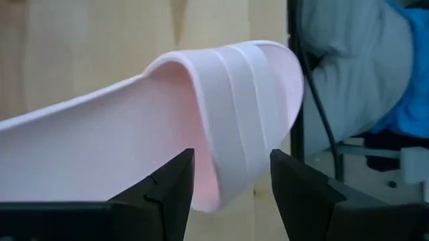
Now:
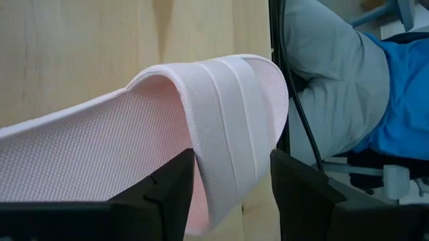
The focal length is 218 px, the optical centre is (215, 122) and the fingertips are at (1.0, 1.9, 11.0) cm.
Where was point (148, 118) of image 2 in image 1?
[164, 104]
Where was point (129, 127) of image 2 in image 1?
[145, 113]
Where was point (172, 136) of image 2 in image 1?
[187, 122]
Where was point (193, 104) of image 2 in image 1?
[205, 92]
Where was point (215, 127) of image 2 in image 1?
[227, 115]
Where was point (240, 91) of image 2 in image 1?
[252, 79]
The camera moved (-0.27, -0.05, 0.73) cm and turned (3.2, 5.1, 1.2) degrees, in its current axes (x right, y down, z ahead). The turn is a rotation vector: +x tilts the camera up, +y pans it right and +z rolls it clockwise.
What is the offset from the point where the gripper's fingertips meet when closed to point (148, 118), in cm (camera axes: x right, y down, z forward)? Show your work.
In image 1: (164, 104)
Lens distortion: small
With the camera's turn undone = (164, 104) rotated by (-3.2, -5.1, -1.2) degrees = (143, 117)
Parallax in x = 143 - 148 = -5 px, too small to triangulate
Depth by eye ~ 12.8 cm
Right of the camera = (x - centre x) * depth / focal length = (148 - 215) * 12.8 / 218 = -3.9 cm
Down from the camera = (y - centre y) * depth / focal length = (118 - 122) * 12.8 / 218 = -0.2 cm
From the fingertips = (right, down, depth) - fingertips = (-3.9, -0.2, 12.8) - (1.0, 1.9, 11.0) = (-4.9, -2.1, 1.8) cm
Is that point where the fingertips would close? no
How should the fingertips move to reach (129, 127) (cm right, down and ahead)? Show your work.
In image 1: (145, 113)
Lens distortion: small
With the camera's turn undone = (145, 113) rotated by (-3.2, -5.1, -1.2) degrees = (123, 127)
Parallax in x = 123 - 129 = -6 px, too small to triangulate
Depth by eye ~ 12.2 cm
Right of the camera = (x - centre x) * depth / focal length = (129 - 215) * 12.2 / 218 = -4.8 cm
Down from the camera = (y - centre y) * depth / focal length = (127 - 122) * 12.2 / 218 = 0.3 cm
From the fingertips = (right, down, depth) - fingertips = (-4.8, 0.3, 12.2) - (1.0, 1.9, 11.0) = (-5.8, -1.6, 1.2) cm
Is that point where the fingertips would close? no
